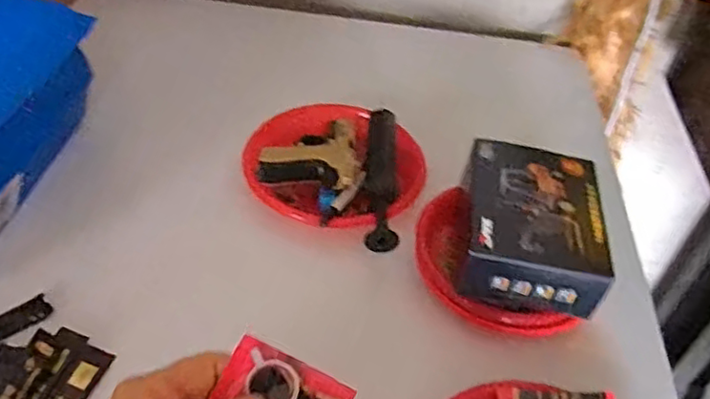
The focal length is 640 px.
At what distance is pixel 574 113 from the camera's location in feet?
2.308

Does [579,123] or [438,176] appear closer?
[438,176]

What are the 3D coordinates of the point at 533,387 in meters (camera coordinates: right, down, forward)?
(0.121, 0.127, 0.434)

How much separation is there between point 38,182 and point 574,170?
18.27 inches

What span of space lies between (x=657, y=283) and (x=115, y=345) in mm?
947

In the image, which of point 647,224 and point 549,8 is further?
point 647,224

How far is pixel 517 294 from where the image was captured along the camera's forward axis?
463 mm

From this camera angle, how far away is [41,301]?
1.579 ft

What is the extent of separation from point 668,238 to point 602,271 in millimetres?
705

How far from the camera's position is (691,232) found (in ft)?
3.444

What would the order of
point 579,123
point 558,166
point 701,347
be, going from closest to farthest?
point 558,166 < point 579,123 < point 701,347

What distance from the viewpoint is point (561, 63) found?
0.783m

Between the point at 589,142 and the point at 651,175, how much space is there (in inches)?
15.64

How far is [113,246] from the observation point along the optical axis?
1.822ft

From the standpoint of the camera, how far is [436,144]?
65.3cm

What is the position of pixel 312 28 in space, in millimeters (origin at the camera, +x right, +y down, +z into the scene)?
(-56, -226, 848)

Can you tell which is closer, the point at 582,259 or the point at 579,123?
the point at 582,259

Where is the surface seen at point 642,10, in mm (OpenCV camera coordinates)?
(325, -214, 725)

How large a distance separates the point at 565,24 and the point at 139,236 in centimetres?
58.3

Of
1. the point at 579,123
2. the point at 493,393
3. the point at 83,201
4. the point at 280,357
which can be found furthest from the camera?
the point at 579,123

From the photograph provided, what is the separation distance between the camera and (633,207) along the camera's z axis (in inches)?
41.01

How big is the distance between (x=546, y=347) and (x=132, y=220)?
375mm

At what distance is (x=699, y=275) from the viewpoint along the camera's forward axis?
1018 mm
